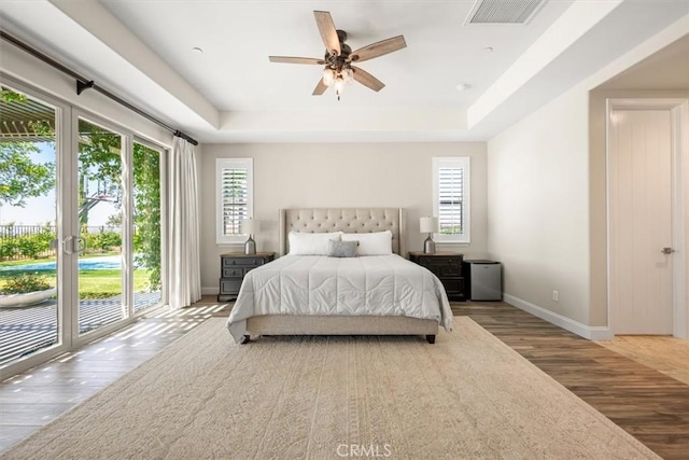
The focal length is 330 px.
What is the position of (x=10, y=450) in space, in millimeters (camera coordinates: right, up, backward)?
(-1712, -1130, -1667)

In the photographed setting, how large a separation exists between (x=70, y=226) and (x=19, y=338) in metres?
1.02

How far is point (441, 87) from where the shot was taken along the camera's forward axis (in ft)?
14.0

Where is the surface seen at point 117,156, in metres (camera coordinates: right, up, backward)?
(-2.74, 0.88, -3.94)

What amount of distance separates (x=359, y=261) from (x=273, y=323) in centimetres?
131

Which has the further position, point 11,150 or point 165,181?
point 165,181

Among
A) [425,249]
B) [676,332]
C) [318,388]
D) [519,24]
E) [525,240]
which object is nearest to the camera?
[318,388]

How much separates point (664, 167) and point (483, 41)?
239 centimetres

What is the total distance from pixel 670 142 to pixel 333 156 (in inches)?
170

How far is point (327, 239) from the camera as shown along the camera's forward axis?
16.4 ft

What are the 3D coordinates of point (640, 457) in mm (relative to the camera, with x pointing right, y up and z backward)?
(1469, -1129, -1618)

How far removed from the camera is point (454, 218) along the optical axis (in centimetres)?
573

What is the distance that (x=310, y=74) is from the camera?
12.7ft

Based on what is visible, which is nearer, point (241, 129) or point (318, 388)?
point (318, 388)

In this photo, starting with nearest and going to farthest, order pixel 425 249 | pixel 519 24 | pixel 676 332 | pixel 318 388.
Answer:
1. pixel 318 388
2. pixel 519 24
3. pixel 676 332
4. pixel 425 249

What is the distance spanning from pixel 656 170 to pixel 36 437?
557 cm

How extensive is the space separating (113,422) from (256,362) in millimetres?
1059

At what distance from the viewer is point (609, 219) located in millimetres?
3387

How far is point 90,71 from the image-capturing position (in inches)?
123

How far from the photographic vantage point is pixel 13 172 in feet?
8.70

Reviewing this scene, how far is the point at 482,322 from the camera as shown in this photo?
4.00 m

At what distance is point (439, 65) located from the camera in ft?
11.9

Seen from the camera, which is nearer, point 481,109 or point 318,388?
point 318,388
